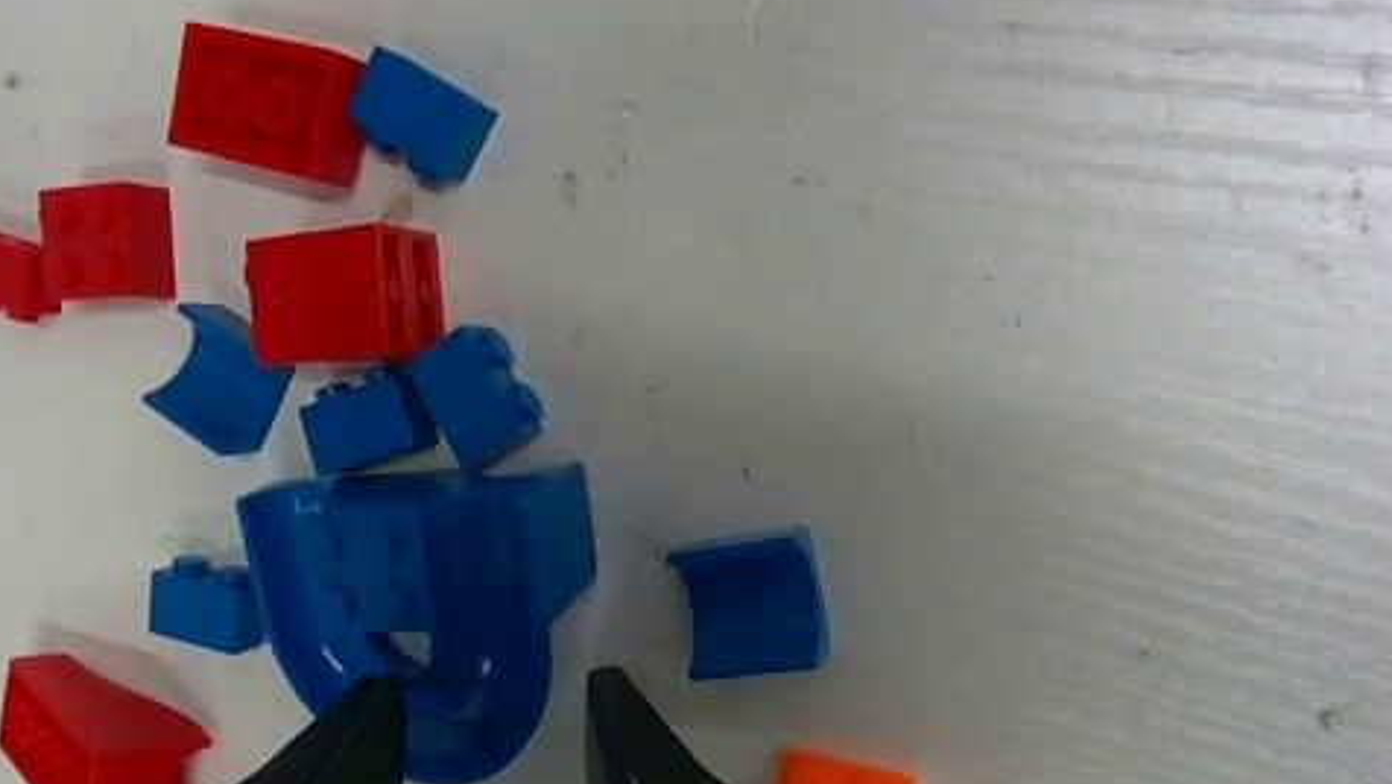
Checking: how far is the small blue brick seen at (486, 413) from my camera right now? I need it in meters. roughly 0.145 meters
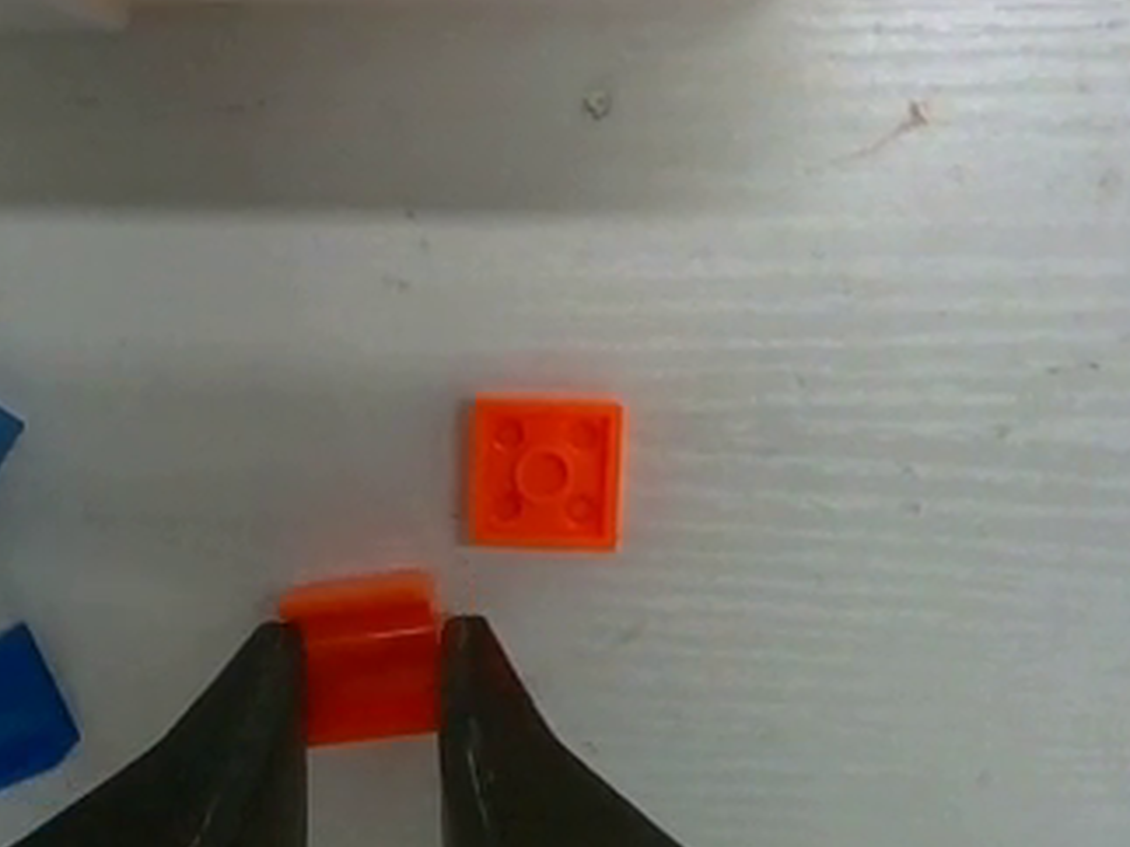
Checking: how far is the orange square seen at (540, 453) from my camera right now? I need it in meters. roughly 0.148 meters
